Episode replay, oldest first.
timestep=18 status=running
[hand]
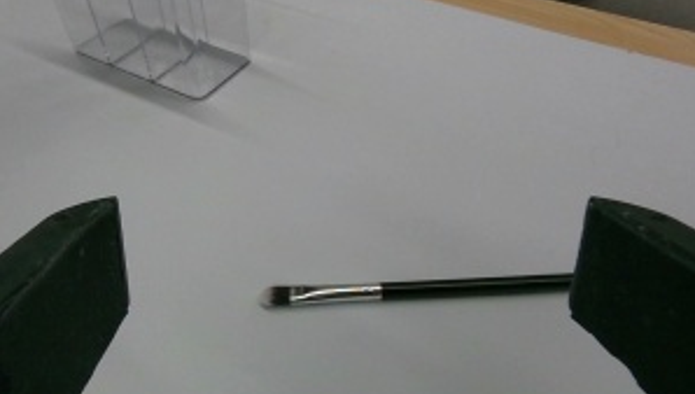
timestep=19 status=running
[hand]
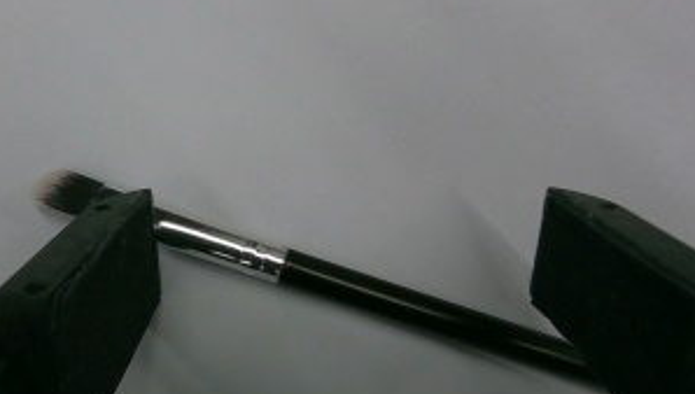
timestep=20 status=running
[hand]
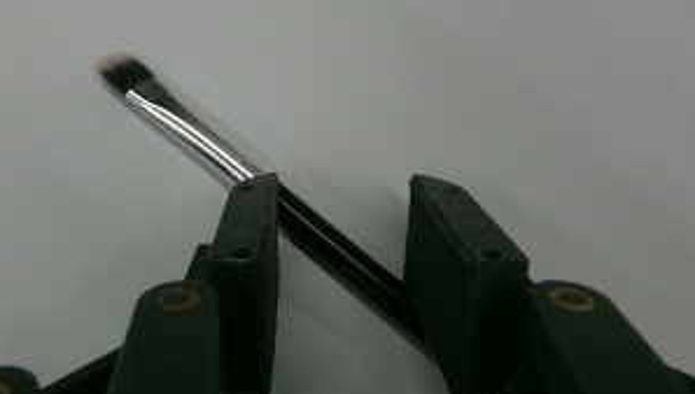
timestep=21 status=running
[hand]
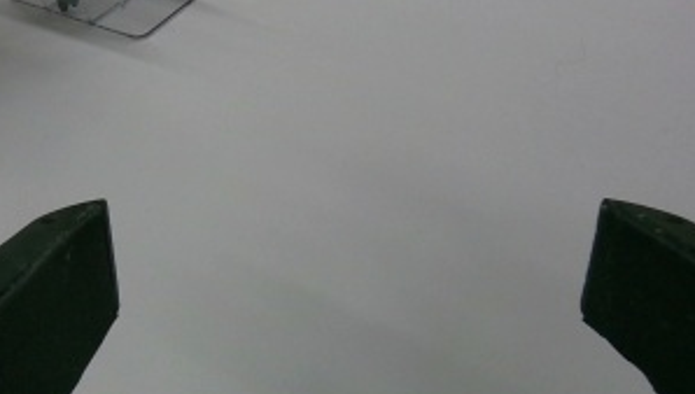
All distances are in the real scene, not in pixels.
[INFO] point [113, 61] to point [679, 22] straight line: 332 mm.
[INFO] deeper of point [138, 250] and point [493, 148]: Point [493, 148].
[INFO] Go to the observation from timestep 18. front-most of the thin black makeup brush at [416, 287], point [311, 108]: The thin black makeup brush at [416, 287].
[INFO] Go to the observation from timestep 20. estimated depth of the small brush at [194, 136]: 117 mm.
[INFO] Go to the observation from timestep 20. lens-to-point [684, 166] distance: 126 mm.
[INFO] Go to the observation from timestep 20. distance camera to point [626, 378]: 57 mm.
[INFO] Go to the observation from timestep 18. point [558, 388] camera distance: 208 mm.
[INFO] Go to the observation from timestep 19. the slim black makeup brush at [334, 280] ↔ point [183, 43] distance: 66 mm.
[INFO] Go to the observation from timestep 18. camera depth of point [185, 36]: 289 mm.
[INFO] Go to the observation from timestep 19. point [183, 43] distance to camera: 117 mm.
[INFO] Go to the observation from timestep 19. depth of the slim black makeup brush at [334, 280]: 106 mm.
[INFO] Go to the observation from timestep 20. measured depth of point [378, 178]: 119 mm.
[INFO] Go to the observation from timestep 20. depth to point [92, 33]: 121 mm.
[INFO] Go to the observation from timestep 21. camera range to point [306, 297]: 190 mm.
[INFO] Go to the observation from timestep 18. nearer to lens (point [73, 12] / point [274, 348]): Point [274, 348].
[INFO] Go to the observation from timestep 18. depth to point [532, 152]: 301 mm.
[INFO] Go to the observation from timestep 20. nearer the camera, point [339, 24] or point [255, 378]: Point [255, 378].
